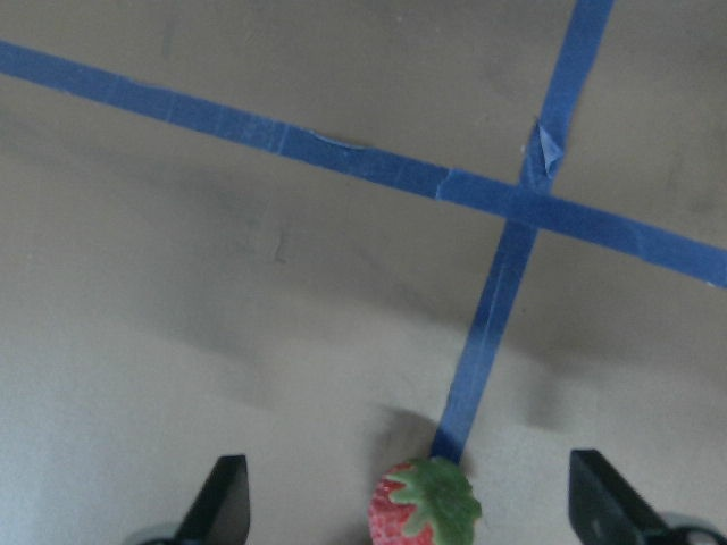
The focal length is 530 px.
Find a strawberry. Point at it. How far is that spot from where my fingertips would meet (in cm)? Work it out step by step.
Where the fingertips would meet: pixel (405, 464), depth ≈ 16.0 cm
Strawberry: pixel (423, 504), depth ≈ 14.6 cm
Ahead = object depth - fingertip depth = 14.6 - 16.0 = -1.4 cm
Right of the fingertips ≈ 0.4 cm
Down from the fingertips ≈ 0.6 cm
Distance = sqrt(ahead^2 + right^2 + down^2) = sqrt((-1.4)^2 + 0.4^2 + 0.6^2) = 1.6 cm
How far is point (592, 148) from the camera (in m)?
0.15
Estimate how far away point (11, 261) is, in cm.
17.5
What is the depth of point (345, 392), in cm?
17.0
